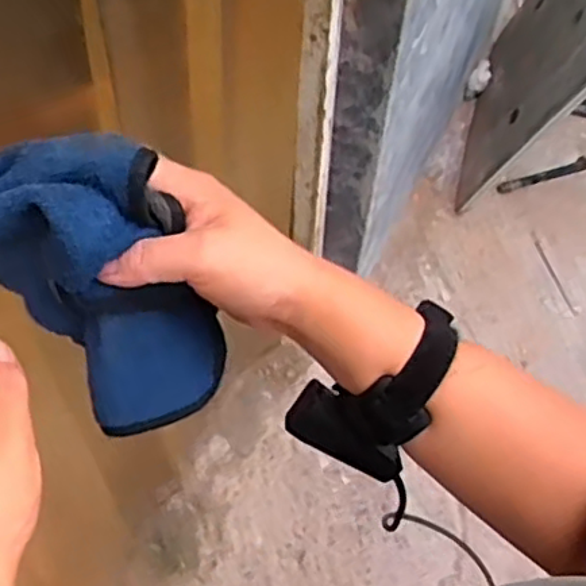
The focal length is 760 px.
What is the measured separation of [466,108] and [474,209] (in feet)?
1.14

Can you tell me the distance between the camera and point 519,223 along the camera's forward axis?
1.77m

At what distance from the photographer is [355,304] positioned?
1.276 feet

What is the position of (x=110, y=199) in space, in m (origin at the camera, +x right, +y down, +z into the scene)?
(-0.083, -0.043, 0.347)

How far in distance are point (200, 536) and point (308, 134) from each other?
70.5cm

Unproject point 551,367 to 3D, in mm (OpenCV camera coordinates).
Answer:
(527, 153, 1534)

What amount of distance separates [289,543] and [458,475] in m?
0.99

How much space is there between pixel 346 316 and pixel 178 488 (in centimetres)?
103.2

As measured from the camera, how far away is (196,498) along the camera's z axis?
1.33 m

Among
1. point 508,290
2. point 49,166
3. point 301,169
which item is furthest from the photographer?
point 508,290

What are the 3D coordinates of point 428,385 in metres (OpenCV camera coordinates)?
(0.069, 0.047, 0.386)

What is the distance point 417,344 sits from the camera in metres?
0.39

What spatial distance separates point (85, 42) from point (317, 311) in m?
0.27

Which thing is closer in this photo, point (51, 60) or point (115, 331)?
point (115, 331)

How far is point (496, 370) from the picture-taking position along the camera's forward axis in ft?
1.26

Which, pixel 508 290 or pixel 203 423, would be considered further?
pixel 508 290

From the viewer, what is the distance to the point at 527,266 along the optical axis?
1669 mm

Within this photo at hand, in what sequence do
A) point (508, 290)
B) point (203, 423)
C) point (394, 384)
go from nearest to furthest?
point (394, 384), point (203, 423), point (508, 290)

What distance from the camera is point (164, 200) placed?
1.216 ft

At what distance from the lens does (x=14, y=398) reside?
0.35m

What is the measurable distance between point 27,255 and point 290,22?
60.1 cm

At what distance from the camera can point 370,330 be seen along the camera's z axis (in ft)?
1.27
